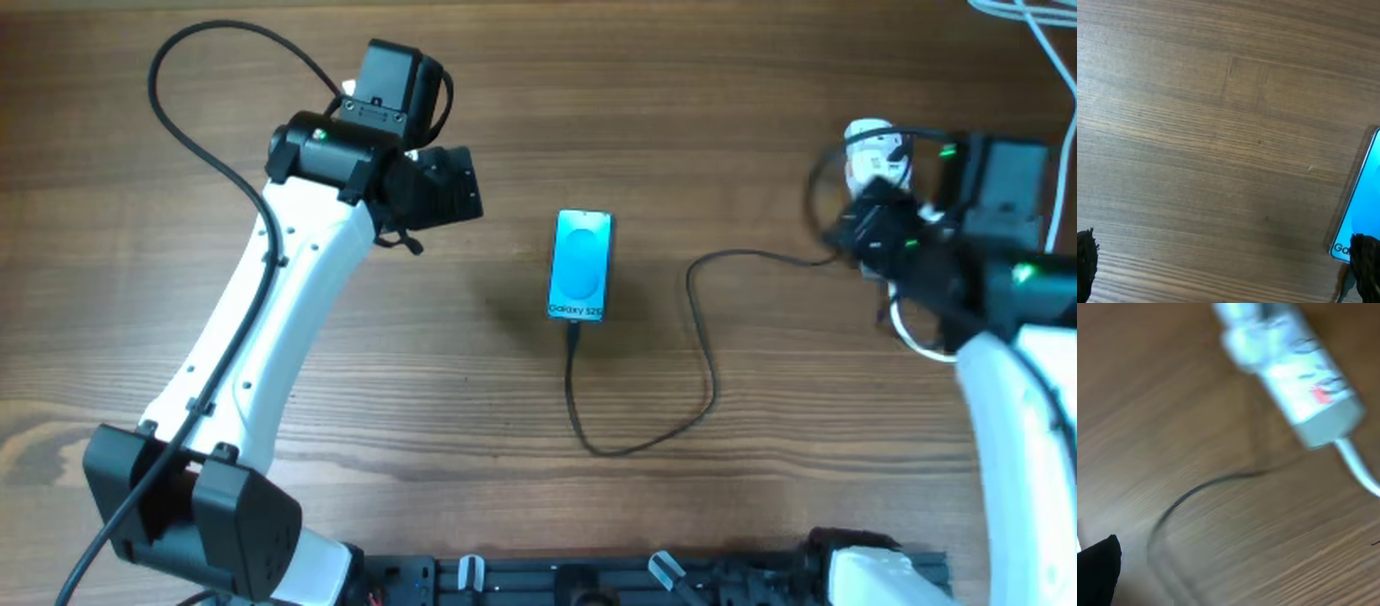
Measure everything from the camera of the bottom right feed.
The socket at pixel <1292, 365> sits 24 centimetres from the gripper's fingertips.
